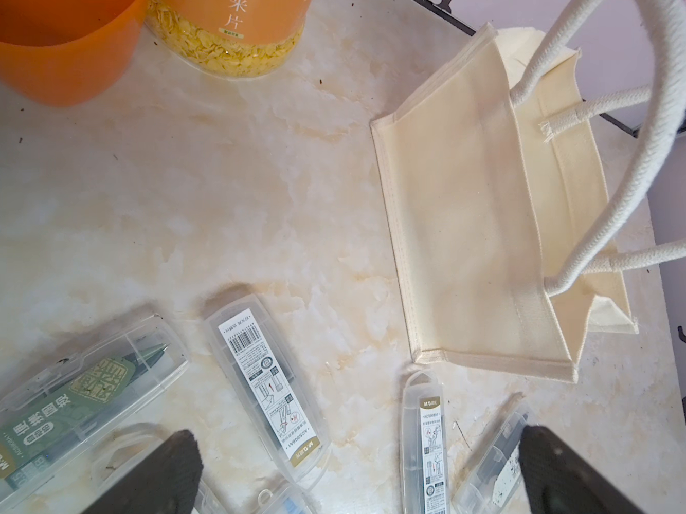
1. What left-right and up-down translation of the end effector aligns it with the canvas bag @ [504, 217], leaving depth alone?
right 10.4 cm; up 0.3 cm
2. How far off is the orange cup from the hand's fingertips?
about 32.7 cm
3. Compute the depth of the canvas bag in camera coordinates.
about 24.1 cm
